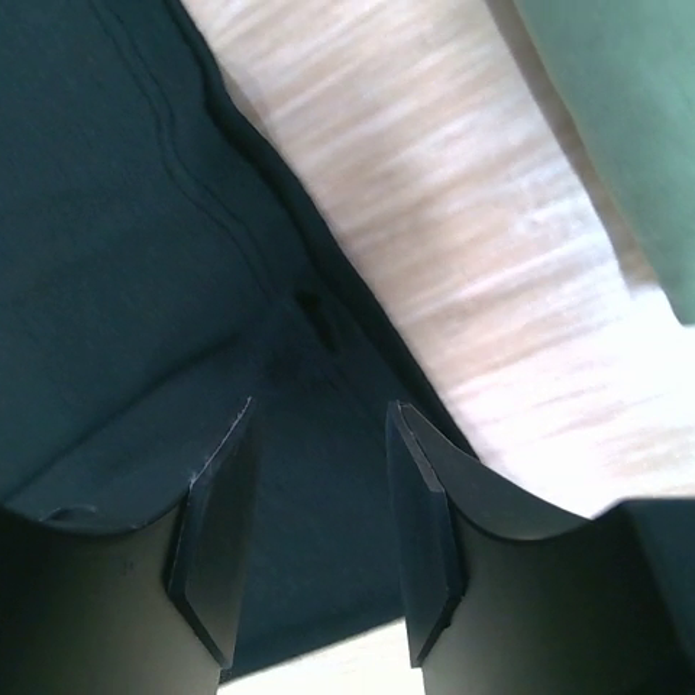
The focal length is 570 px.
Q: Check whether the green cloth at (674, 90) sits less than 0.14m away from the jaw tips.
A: Yes
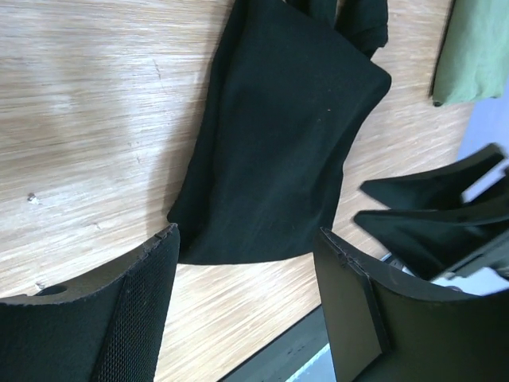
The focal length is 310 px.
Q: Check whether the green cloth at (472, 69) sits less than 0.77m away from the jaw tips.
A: Yes
